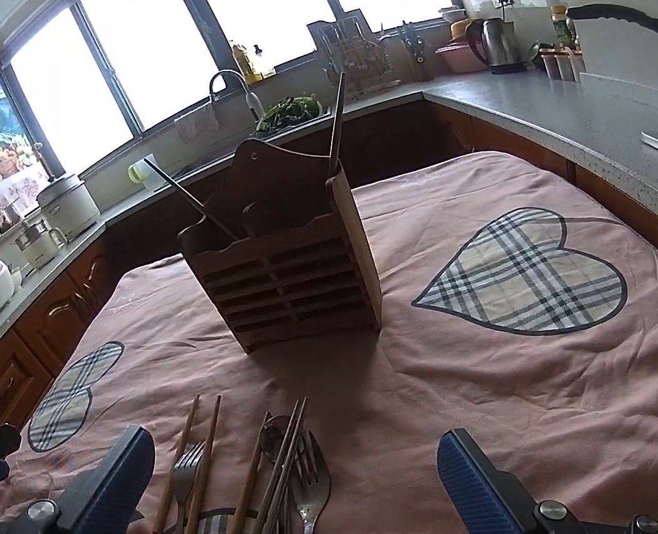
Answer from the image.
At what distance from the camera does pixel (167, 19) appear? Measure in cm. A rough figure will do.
173 cm.
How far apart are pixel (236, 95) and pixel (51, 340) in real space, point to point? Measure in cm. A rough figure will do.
141 cm.
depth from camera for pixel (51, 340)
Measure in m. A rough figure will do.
1.05 m.
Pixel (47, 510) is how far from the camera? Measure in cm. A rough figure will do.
6 cm.
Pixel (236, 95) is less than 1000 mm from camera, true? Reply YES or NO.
NO.
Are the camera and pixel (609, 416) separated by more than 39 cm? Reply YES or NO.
NO.
